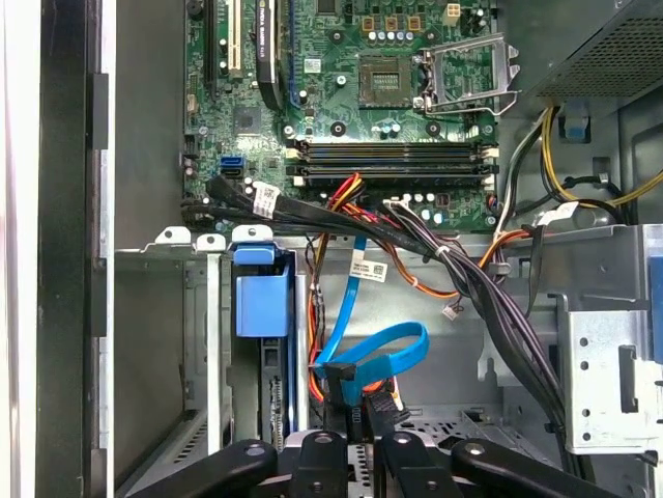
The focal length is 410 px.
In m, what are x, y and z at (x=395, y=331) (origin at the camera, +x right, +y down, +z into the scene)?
(0.034, 0.040, 0.214)

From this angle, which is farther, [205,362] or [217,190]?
[205,362]

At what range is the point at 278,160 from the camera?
32.2 cm

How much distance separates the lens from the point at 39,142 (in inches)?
6.36

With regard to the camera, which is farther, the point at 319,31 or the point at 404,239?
the point at 319,31

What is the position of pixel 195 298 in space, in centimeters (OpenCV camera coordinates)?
(-10.8, 3.6, 33.1)

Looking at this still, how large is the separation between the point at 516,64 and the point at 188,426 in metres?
0.346

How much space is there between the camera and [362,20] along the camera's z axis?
32.9 centimetres

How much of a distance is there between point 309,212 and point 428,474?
0.174 metres

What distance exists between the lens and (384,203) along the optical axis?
0.301 meters

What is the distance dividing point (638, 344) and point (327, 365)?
0.452 feet

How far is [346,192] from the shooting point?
256 millimetres

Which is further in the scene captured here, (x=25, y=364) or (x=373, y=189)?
(x=25, y=364)

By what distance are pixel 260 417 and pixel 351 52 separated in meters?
0.279

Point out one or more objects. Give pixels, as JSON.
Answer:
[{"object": "blue data cable", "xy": [424, 340]}]

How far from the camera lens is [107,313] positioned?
0.166 m

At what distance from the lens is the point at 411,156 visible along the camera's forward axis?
0.315 metres

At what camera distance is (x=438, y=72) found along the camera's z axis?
320 mm
